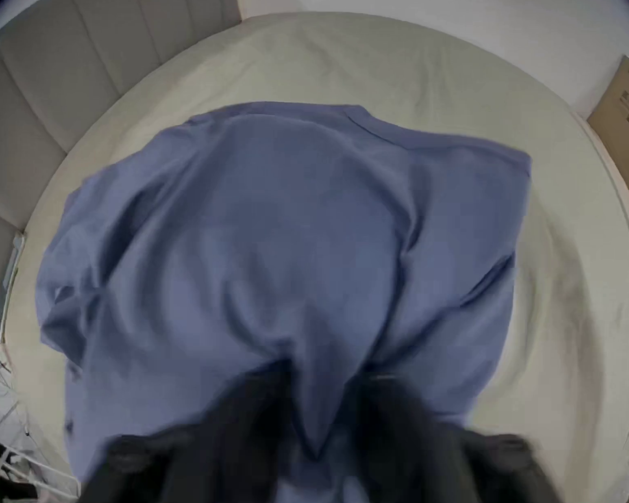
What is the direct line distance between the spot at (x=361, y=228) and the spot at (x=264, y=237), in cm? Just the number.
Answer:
6.3
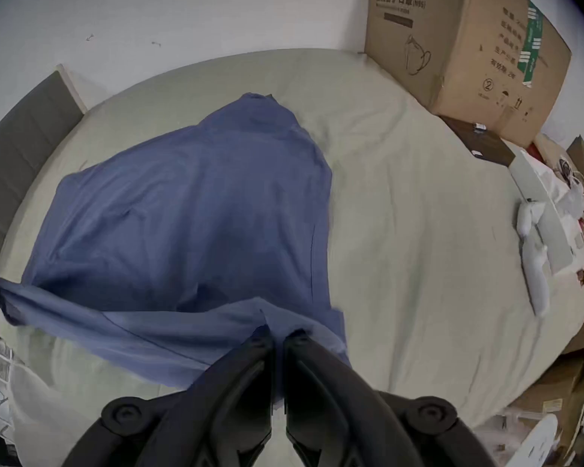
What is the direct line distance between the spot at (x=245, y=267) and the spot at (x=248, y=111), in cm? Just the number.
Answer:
27.7
